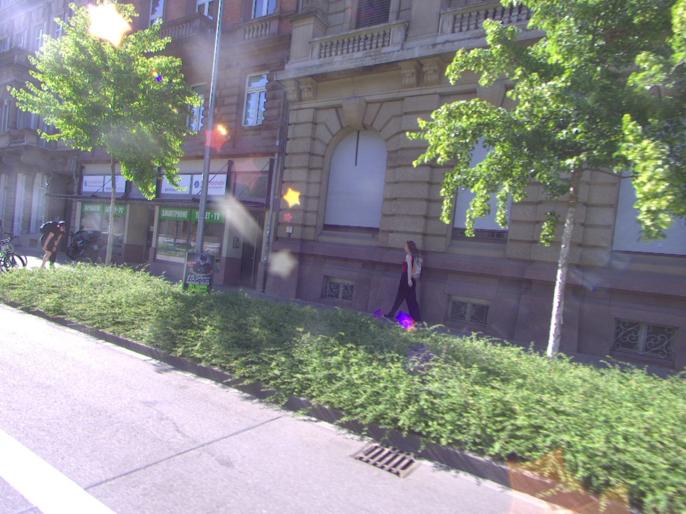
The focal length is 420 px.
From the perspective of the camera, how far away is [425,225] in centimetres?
1060

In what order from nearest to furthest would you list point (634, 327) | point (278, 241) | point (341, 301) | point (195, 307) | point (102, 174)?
point (195, 307)
point (634, 327)
point (341, 301)
point (278, 241)
point (102, 174)

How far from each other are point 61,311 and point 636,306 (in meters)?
10.6

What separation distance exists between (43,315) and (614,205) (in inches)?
436

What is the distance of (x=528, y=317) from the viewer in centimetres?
914

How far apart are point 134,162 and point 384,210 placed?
657 cm

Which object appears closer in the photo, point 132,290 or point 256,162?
point 132,290

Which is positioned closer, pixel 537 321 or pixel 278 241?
pixel 537 321

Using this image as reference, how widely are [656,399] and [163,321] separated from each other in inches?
240

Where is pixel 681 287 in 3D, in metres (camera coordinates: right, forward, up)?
(6.28, 8.02, -0.55)

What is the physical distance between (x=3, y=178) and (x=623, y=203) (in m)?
29.8

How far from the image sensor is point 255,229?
14567mm

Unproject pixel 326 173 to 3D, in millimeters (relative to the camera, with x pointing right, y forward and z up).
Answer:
(-507, 12618, 2396)

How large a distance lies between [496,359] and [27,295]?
8.33m

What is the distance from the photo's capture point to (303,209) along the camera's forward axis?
12.5 m

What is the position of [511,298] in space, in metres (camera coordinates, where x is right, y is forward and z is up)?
(3.73, 9.48, -0.90)

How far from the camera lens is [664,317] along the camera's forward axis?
8.13 m

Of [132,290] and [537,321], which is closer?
[132,290]

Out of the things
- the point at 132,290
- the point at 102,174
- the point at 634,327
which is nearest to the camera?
the point at 132,290

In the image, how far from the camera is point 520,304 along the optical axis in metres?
9.37

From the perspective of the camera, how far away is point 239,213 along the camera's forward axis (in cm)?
1456

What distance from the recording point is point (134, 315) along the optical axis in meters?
6.65

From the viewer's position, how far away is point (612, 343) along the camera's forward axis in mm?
8567
